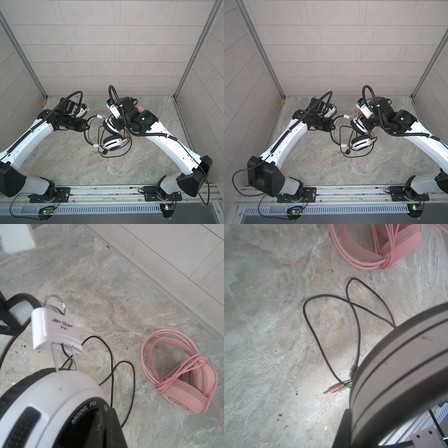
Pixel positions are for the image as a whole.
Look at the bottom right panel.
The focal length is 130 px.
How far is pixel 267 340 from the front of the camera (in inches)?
10.63

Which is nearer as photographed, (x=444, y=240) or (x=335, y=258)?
(x=335, y=258)

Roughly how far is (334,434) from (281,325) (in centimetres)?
26.0

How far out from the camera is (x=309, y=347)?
0.953ft

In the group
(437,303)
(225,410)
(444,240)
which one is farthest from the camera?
(444,240)

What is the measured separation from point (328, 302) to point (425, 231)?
1.546 feet

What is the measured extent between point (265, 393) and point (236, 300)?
0.566 feet

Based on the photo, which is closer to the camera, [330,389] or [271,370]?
[271,370]

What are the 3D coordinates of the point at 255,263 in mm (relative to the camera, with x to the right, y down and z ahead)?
(-153, -132, 276)

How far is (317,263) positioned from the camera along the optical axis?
31.2cm

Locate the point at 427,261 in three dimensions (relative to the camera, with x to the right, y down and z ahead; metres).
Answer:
(0.343, -0.258, 0.437)

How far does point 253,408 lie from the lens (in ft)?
0.831

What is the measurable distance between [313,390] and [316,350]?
85 mm

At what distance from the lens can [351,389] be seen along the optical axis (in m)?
0.078

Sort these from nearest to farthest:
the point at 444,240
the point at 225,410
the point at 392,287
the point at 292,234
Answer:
the point at 225,410
the point at 292,234
the point at 392,287
the point at 444,240

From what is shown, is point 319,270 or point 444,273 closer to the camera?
point 319,270

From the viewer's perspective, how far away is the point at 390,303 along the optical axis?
0.368m

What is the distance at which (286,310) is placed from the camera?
0.932 ft

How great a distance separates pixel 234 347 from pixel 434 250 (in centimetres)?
68.0

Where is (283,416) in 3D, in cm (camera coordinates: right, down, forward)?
(-10.5, 15.4, 26.5)

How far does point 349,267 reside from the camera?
33.6 centimetres

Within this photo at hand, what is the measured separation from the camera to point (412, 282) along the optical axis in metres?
0.404

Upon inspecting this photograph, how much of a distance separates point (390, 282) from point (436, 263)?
26.1cm
